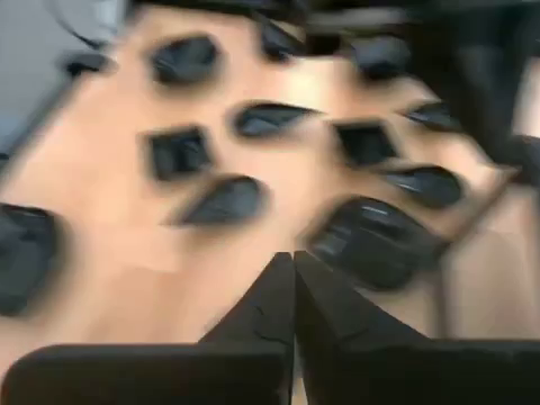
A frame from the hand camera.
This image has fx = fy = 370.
How far away from the viewer does pixel x=280, y=179 sit? Report lengths in meters. Number only.
Answer: 0.355
Depth to pixel x=120, y=305, please. Report lengths in meters. Number only.
Answer: 0.275
Does pixel x=312, y=125 appear deeper in the image than pixel x=464, y=111? True or false?
Answer: True
Need the farther of pixel x=162, y=98 and pixel x=65, y=241 from the camera.
Answer: pixel x=162, y=98
What depth does the camera see pixel x=70, y=268 at? Report lengths in meters. Number only.
Answer: 0.291
